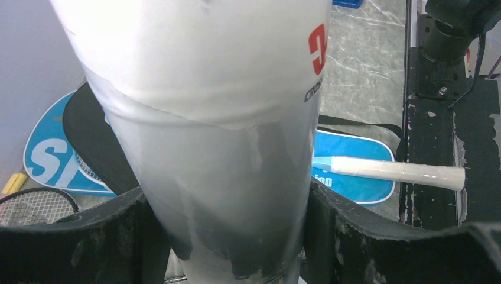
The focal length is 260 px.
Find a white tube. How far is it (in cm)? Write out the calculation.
Location: (435, 176)
Opposite edges: (396, 181), (399, 162)
Apparent span = √((399 - 396)² + (181 - 162)²) = 19 px
True span ≈ 2.5 cm
Depth = focal length · true span / apparent span = 260 · 2.5 / 19 = 34.2 cm
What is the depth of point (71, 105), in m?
0.509
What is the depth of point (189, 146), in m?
0.061
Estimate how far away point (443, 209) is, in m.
0.339
